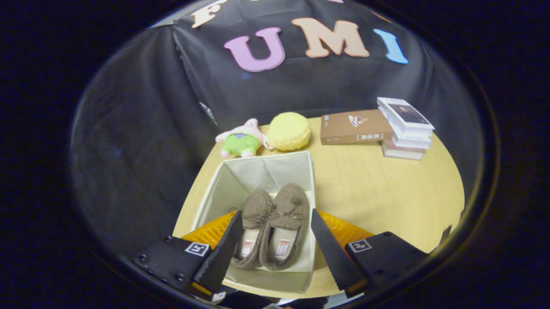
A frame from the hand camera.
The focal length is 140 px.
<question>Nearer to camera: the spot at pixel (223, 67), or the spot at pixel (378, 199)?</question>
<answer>the spot at pixel (378, 199)</answer>
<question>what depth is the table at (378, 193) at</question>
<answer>about 311 millimetres</answer>
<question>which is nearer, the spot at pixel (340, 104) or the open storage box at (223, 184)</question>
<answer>the open storage box at (223, 184)</answer>
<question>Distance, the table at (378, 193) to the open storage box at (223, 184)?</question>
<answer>about 401 millimetres</answer>
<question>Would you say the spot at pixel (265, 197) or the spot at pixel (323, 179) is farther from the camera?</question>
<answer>the spot at pixel (323, 179)</answer>
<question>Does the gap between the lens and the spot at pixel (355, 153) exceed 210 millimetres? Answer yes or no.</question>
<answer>yes</answer>
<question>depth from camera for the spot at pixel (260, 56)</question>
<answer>about 552 millimetres</answer>
